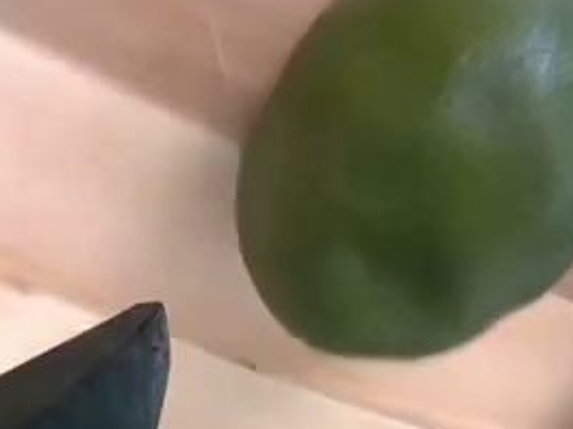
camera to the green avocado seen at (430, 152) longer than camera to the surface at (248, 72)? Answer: No.
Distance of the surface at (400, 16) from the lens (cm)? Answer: 13.3 cm.
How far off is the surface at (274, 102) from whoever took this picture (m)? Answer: 0.153 m.
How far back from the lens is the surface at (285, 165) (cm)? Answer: 14.5 cm.
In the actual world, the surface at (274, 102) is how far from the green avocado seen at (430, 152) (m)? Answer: 0.041 m.
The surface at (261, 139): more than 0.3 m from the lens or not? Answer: No.
